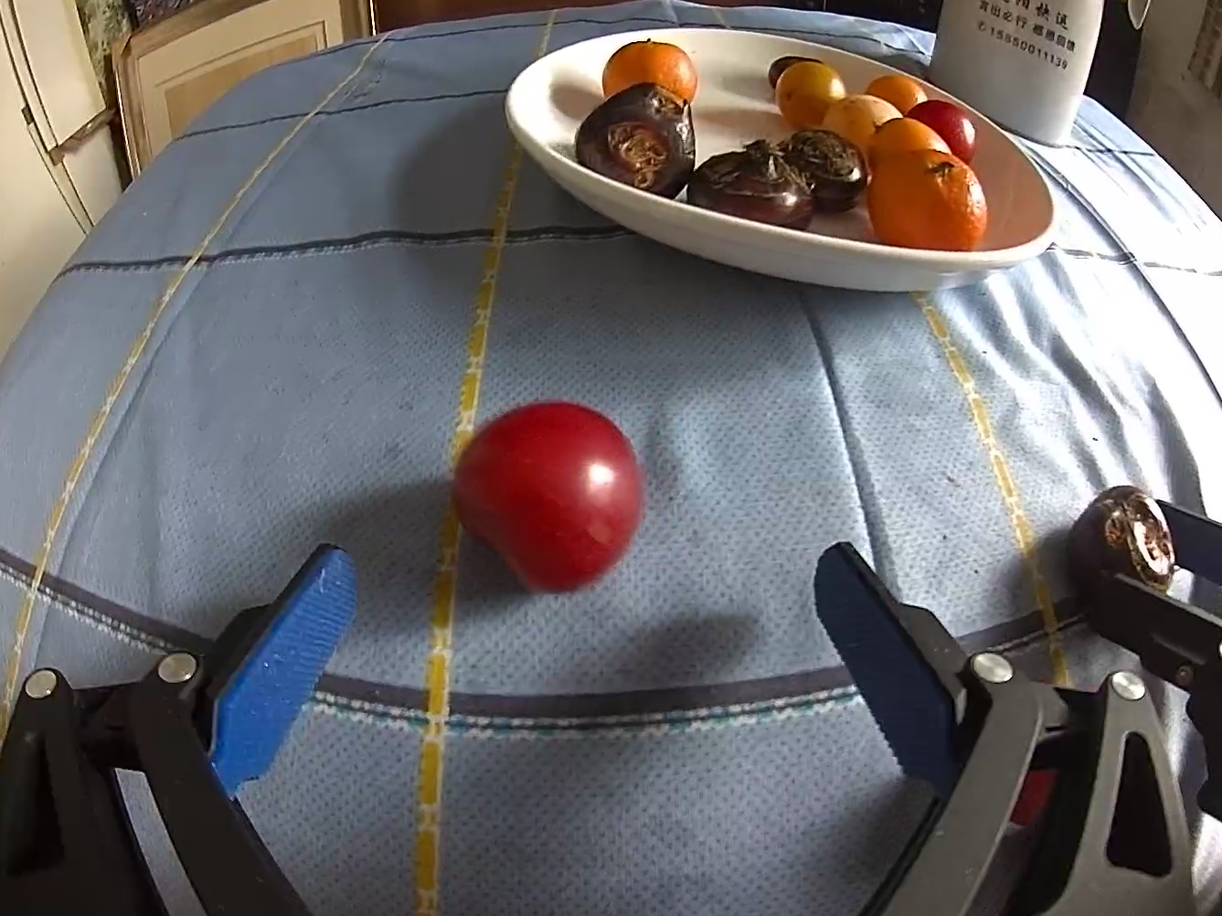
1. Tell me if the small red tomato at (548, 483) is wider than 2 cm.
Yes
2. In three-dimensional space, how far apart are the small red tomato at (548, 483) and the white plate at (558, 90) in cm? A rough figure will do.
Roughly 22 cm
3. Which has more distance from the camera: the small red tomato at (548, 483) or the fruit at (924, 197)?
The fruit
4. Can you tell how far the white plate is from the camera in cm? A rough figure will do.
Roughly 25 cm
